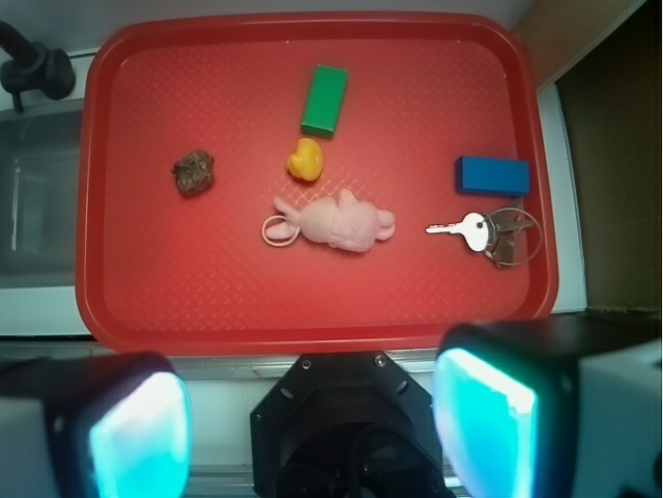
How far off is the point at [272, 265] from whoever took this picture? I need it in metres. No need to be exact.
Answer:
Around 0.30 m.
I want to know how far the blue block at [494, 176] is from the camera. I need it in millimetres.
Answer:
Roughly 293 mm.
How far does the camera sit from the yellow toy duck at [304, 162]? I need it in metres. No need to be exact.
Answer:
Its depth is about 0.29 m.
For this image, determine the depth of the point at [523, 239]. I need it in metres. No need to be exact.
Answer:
0.30 m or so.
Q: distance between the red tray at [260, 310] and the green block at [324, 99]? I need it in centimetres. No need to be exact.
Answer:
Estimated: 20 cm.
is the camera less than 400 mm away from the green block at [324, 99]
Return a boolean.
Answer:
True
